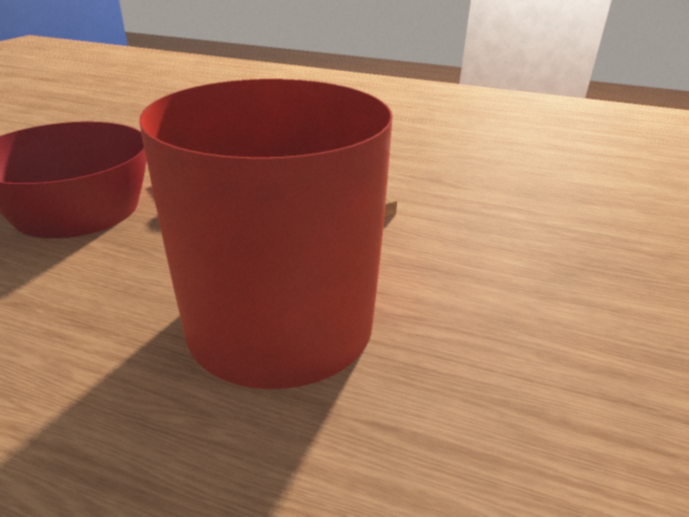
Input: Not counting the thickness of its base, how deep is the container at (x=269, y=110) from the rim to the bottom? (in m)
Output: 0.146
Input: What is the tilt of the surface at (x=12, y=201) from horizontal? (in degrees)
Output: 74
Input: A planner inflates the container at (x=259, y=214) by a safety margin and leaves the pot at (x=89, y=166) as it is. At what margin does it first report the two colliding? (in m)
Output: 0.123
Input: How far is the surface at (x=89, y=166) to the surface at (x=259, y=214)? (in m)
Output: 0.381
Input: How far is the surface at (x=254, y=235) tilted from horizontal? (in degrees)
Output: 89
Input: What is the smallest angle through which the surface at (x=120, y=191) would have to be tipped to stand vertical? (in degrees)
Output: 18
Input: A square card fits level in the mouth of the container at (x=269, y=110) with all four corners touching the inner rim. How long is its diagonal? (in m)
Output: 0.137
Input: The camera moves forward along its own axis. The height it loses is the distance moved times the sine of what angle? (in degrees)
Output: 33
